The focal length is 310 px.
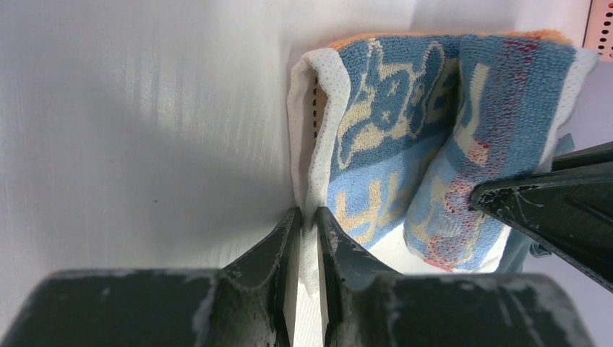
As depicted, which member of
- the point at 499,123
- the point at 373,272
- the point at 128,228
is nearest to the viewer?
the point at 373,272

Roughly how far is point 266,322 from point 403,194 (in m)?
0.146

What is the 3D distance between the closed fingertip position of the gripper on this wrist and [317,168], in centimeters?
2.8

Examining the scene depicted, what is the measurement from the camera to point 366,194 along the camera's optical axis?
6.38 inches

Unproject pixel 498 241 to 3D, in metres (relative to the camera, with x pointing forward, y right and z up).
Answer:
(0.162, 0.098, -0.035)

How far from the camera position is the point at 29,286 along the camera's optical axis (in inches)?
3.42

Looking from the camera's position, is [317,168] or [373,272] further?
[317,168]

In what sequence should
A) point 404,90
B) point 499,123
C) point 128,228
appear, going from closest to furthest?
1. point 128,228
2. point 499,123
3. point 404,90

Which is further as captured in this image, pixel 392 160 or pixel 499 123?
pixel 392 160

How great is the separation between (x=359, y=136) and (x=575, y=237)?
10.0 centimetres

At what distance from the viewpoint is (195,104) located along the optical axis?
4.02 inches

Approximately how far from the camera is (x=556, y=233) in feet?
0.438

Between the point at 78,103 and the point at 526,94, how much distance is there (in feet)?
0.491

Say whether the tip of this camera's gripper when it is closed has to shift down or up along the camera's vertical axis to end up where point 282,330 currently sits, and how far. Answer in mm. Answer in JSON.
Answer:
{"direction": "down", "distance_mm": 19}

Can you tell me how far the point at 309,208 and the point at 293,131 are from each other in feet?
0.118

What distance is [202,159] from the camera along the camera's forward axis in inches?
4.33

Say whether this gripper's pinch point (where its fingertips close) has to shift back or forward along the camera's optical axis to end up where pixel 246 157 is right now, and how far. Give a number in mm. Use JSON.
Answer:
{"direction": "back", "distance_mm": 27}

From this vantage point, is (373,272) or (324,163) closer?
(373,272)

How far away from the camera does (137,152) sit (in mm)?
95

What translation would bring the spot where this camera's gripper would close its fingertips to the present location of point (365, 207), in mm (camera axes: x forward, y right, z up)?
(16, 30, 1)

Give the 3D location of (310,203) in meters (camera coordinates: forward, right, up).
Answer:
(0.139, 0.000, -0.013)

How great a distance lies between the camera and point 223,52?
103 mm

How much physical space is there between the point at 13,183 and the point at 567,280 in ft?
2.807

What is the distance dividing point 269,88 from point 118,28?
0.052 metres

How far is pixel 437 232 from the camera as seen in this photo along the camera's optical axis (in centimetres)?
16.3

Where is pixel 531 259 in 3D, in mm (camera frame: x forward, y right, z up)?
(668, 476, -185)

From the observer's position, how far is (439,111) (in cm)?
18.1
